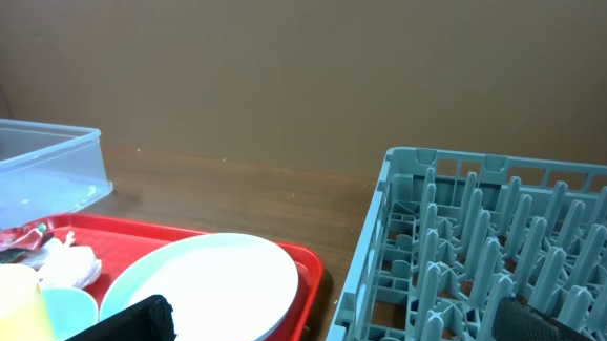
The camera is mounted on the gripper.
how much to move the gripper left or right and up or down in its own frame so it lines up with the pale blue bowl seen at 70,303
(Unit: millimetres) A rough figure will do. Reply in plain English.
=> To center the pale blue bowl seen at 70,303 on the tool axis, the gripper moves 227 mm to the left and 140 mm down.
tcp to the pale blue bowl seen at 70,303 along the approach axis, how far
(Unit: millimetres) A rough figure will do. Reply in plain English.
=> Measured along the approach axis, the fingertips are short of the pale blue bowl seen at 70,303 by 149 mm.
